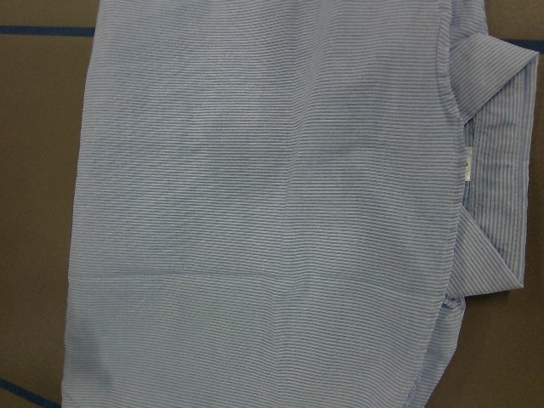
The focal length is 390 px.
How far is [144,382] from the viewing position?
0.354 m

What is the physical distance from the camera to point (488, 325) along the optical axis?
28.3 centimetres

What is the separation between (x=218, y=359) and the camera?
1.108ft

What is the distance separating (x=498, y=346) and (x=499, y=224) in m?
0.087

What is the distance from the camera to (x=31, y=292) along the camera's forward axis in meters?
0.415

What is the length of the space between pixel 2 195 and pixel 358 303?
39.8 centimetres

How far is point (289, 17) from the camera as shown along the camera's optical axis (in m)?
0.329

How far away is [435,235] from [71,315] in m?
0.335

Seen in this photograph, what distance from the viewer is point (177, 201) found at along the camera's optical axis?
346 millimetres

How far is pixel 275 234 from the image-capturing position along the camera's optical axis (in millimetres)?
326

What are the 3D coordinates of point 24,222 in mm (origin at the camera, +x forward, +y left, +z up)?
(423, 268, -21)

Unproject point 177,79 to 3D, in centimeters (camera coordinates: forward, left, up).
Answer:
(35.7, 8.7, 11.2)

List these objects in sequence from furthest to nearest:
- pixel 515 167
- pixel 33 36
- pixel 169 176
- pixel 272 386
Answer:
pixel 33 36
pixel 169 176
pixel 272 386
pixel 515 167

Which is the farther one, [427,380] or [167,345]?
[167,345]

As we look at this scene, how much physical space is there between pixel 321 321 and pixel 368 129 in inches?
6.08

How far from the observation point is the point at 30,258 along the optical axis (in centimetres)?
41.8

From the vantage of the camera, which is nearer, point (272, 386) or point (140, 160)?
point (272, 386)

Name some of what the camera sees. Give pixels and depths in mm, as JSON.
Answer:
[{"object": "shirt", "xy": [272, 212], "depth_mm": 327}]
